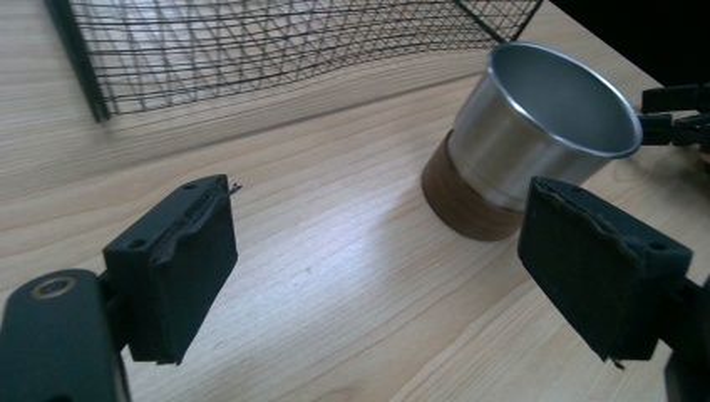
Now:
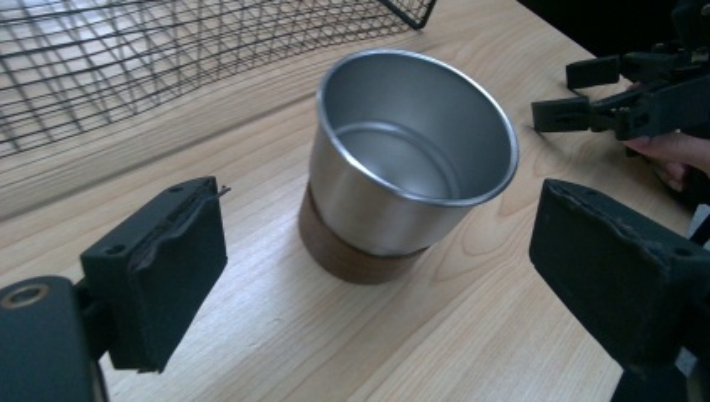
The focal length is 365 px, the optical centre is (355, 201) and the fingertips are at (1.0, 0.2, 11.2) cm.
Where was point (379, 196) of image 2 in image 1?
[530, 140]
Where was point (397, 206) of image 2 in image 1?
[547, 150]
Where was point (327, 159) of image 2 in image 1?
[492, 113]
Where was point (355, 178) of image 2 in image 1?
[515, 124]
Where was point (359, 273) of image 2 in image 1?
[478, 226]
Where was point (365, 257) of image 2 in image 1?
[492, 208]
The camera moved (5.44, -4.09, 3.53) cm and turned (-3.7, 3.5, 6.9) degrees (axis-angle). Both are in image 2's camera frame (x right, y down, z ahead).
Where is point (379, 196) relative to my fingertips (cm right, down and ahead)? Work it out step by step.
Match in image 1: (530, 140)
Lens distortion: small
Corrected for the turn = (530, 140) rotated by (3.7, -3.5, -6.9) degrees = (496, 98)
Shift in x = 496 - 379 = 117 px
Pixels from centre = 496 - 355 = 141 px
Depth = (focal length · move right - pixels from centre · move ahead) / shift = (365 · 5.44 - 141 · 3.53) / 117 = (1985.6 - 497.73) / 117 = 1487.87 / 117 = 12.7 cm
Right of the camera = (x - centre x) · depth / focal length = (379 - 355) · 12.7 / 365 = 0.8 cm
Down from the camera = (y - centre y) · depth / focal length = (196 - 201) · 12.7 / 365 = -0.2 cm
Offset = (right, down, depth) - fingertips = (0.8, -0.2, 12.7) - (1.0, 0.2, 11.2) = (-0.2, -0.4, 1.5) cm
Would the fingertips close on that exact spot? no
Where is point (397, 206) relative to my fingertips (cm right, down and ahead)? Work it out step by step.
Match in image 1: (547, 150)
Lens distortion: small
Corrected for the turn = (547, 150) rotated by (3.7, -3.5, -6.9) degrees = (513, 106)
Shift in x = 513 - 397 = 116 px
Pixels from centre = 513 - 355 = 158 px
Depth = (focal length · move right - pixels from centre · move ahead) / shift = (365 · 5.44 - 158 · 3.53) / 116 = (1985.6 - 557.74) / 116 = 1427.86 / 116 = 12.3 cm
Right of the camera = (x - centre x) · depth / focal length = (397 - 355) · 12.3 / 365 = 1.4 cm
Down from the camera = (y - centre y) · depth / focal length = (206 - 201) · 12.3 / 365 = 0.2 cm
Offset = (right, down, depth) - fingertips = (1.4, 0.2, 12.3) - (1.0, 0.2, 11.2) = (0.4, 0.0, 1.1) cm
Would the fingertips close on that exact spot? maybe
